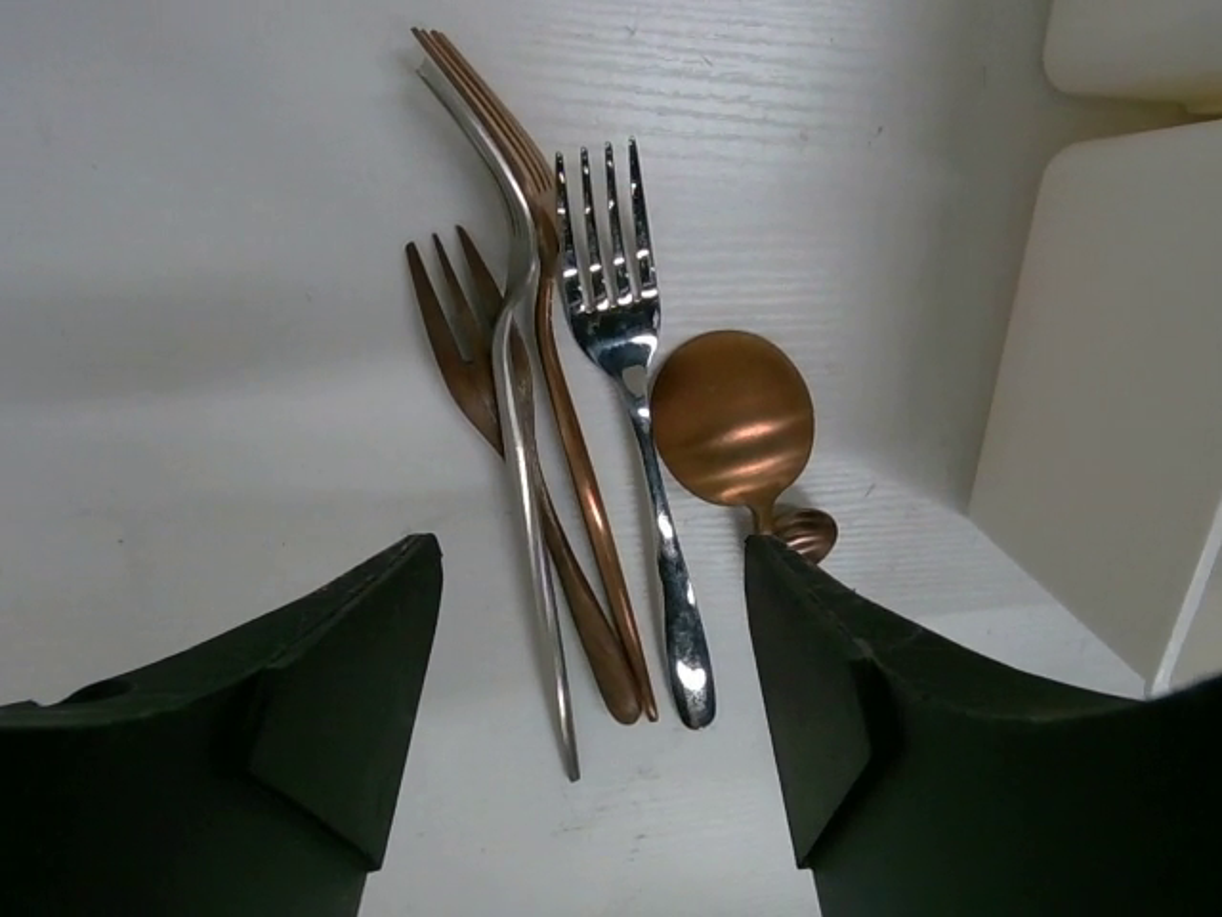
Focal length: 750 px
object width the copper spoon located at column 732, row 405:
5.2cm
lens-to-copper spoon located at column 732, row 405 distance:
22.2cm
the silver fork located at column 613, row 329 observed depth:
21.3cm
